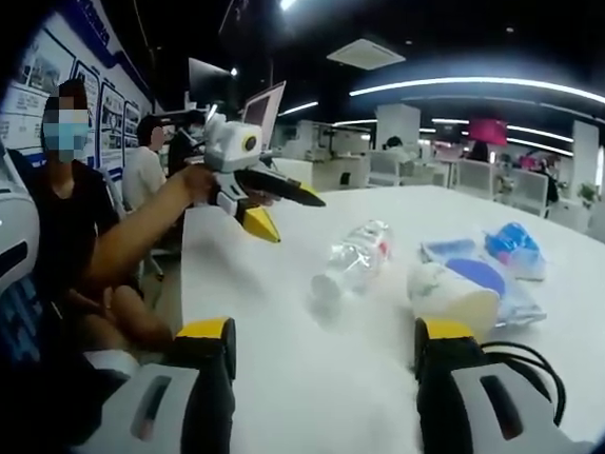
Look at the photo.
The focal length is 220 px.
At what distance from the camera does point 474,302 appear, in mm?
121 mm
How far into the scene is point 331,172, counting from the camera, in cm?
477.8 cm
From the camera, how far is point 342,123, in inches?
187.2 in
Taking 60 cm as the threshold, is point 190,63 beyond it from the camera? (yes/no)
yes
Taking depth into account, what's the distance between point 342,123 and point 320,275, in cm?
524.0 cm
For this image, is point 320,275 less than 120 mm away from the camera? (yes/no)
no
